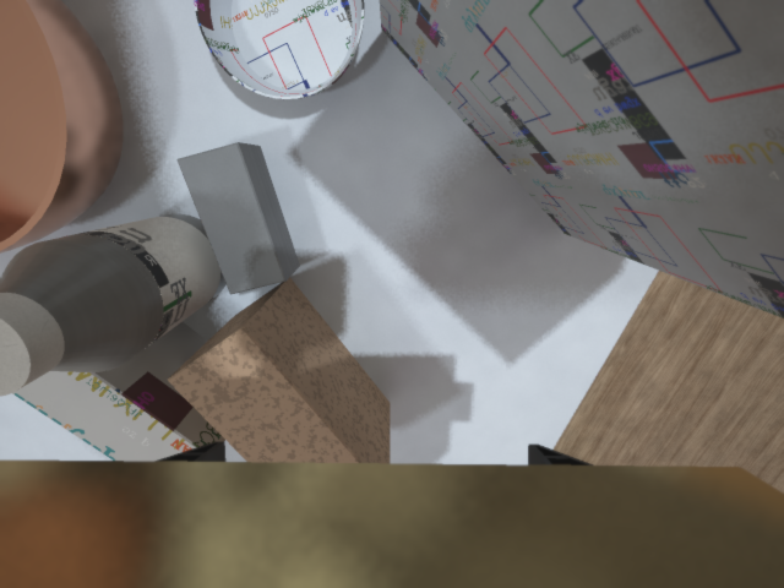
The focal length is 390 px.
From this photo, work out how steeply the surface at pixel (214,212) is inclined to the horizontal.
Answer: approximately 0 degrees
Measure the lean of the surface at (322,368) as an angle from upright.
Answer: approximately 0 degrees
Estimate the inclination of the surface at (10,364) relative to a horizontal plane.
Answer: approximately 0 degrees
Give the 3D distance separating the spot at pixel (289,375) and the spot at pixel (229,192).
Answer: approximately 3.6 in
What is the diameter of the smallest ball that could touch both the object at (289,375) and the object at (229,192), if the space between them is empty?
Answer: approximately 0.2 in
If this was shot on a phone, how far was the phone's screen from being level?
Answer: approximately 18 degrees
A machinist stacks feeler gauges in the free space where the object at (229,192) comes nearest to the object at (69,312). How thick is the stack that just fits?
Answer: approximately 0.3 in
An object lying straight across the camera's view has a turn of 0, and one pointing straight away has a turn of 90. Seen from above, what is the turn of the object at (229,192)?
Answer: approximately 76 degrees
